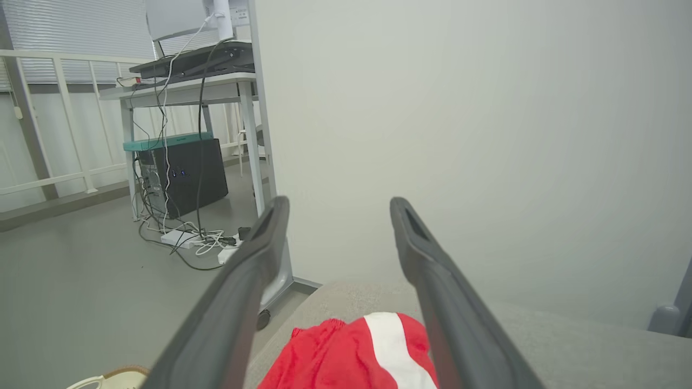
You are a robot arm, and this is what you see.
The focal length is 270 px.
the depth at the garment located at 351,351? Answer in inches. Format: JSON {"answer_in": 10.1}
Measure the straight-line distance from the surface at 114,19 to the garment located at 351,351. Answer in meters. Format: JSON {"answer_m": 3.272}
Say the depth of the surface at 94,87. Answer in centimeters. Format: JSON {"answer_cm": 219.9}
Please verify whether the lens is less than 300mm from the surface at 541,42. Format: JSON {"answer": false}
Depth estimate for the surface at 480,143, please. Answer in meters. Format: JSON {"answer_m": 0.565}
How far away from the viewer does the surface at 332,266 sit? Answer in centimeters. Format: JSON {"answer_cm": 86.2}
